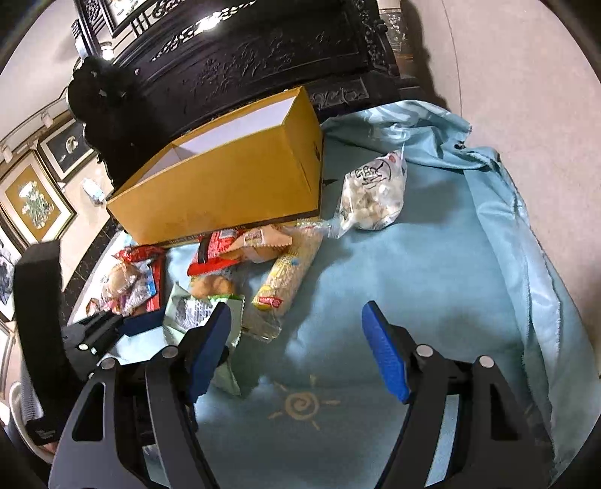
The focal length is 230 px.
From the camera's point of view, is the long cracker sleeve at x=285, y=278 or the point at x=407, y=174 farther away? That would be the point at x=407, y=174.
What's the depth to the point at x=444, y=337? The point at x=444, y=337 sits about 13.4 cm away.
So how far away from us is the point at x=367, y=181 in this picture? Its depth is about 19.5 cm.
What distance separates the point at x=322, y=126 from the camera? Maybe 41.3 cm.
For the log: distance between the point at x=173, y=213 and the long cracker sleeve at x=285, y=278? Straight line: 18.5 cm.
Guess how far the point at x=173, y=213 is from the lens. Depth: 27.1 cm.
